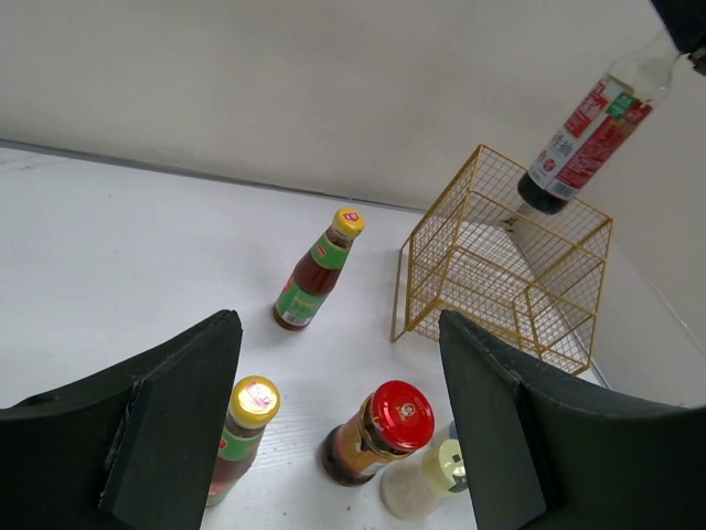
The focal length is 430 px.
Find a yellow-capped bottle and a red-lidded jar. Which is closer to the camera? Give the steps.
Yellow-capped bottle: at (312, 281), depth ~ 49.5 cm
Red-lidded jar: at (393, 424), depth ~ 37.8 cm
Compare the depths: 37.8 < 49.5
Closer: red-lidded jar
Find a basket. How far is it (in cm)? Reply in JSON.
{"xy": [505, 247], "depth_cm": 95.3}
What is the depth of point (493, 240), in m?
0.958
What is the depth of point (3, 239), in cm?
46.4
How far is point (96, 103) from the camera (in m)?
0.552
